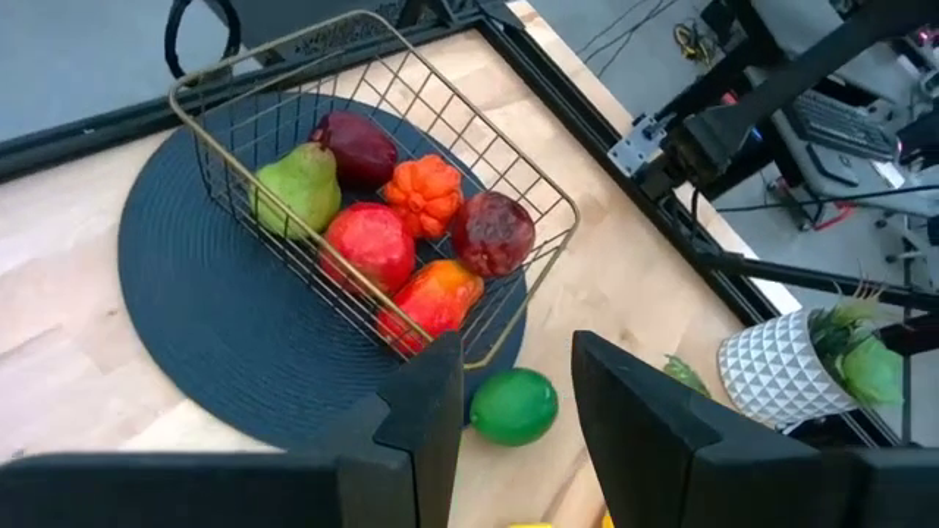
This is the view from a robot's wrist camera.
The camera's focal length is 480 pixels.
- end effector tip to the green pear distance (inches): 12.7
